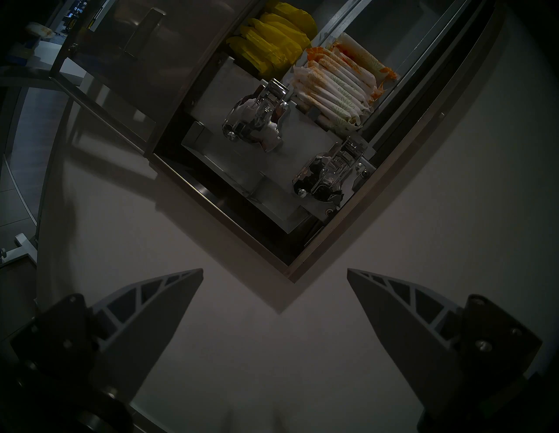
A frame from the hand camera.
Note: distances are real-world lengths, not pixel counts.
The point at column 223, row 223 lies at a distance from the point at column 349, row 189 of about 18.1 cm.
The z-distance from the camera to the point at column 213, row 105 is 29.3 cm.
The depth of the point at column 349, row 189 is 27.1 cm.
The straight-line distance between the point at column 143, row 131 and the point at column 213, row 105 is 16.9 cm.
